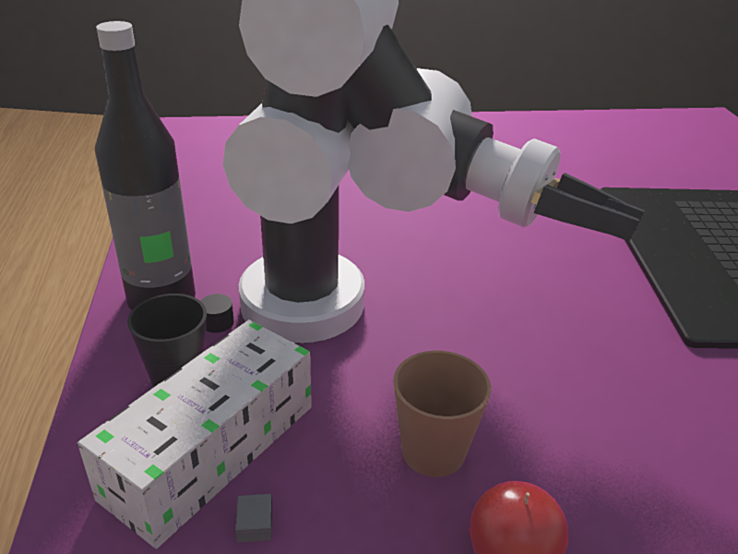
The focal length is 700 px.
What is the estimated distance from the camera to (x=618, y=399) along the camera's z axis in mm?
686

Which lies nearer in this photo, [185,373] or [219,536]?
[219,536]

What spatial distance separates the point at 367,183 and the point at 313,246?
0.084 m

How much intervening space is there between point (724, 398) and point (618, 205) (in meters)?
0.225

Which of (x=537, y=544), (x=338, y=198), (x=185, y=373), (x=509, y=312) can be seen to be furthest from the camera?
(x=509, y=312)

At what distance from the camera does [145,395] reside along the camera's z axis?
0.571 meters

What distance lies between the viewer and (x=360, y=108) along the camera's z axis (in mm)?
630

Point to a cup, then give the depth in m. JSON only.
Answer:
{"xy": [442, 395], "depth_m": 0.626}

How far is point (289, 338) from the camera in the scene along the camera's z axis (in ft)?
2.398

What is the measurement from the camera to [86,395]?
2.190ft

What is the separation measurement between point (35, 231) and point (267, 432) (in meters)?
2.072

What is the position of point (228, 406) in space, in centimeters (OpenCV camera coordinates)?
(-11.3, 10.5, 56.4)

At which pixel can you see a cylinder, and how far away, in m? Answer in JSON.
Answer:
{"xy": [219, 312], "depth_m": 0.736}

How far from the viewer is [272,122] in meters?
0.607

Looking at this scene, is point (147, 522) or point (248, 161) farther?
point (248, 161)

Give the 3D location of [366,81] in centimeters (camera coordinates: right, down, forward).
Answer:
(-0.2, -17.0, 60.9)

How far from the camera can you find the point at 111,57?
62.6 cm

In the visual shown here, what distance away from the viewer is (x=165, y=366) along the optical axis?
0.639 metres

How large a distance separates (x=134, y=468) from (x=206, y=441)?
56 millimetres

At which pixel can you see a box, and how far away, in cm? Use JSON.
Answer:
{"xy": [196, 430], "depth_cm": 54.3}
